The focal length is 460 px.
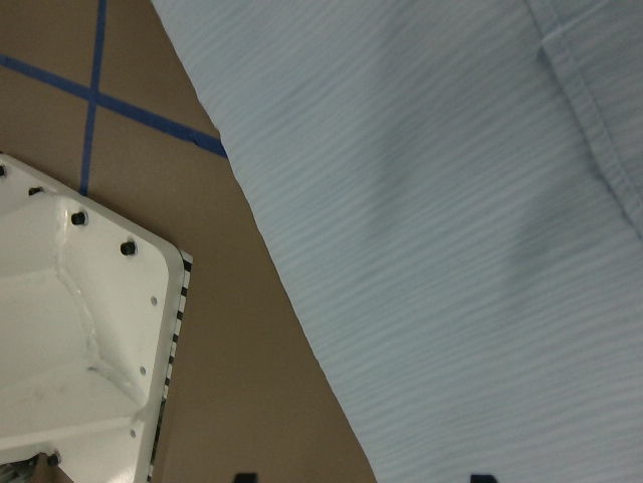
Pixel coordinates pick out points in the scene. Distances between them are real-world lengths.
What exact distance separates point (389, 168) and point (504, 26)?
0.065 metres

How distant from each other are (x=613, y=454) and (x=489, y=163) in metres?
0.114

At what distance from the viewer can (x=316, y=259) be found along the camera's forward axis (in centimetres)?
22.2

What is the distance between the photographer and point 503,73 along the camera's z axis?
168mm

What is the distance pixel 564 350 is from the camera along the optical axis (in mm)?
170

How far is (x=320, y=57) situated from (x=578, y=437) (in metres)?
0.181

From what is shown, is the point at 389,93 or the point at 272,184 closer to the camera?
the point at 389,93

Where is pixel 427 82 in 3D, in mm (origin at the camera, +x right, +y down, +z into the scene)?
(41, -62, 182)

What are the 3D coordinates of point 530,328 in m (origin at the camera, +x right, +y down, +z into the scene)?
(0.078, 0.033, 0.175)

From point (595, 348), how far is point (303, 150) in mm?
140

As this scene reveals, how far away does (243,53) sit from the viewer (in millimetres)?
222

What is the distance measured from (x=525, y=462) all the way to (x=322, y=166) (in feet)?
0.481

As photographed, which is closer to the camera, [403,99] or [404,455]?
[403,99]

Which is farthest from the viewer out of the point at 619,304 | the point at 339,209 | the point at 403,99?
the point at 339,209

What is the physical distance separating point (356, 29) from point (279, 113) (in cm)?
4.9

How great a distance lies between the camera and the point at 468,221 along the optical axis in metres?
0.180

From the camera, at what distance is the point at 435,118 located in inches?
7.16

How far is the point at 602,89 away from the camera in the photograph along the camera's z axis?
0.154 m

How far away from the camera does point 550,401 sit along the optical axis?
17.5 cm

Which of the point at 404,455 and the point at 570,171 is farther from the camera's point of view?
the point at 404,455

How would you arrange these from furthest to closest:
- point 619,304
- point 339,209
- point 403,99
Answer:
point 339,209, point 403,99, point 619,304

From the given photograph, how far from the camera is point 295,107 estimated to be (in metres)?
0.210

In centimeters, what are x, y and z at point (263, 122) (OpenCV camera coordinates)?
(-2.8, -5.6, 22.1)
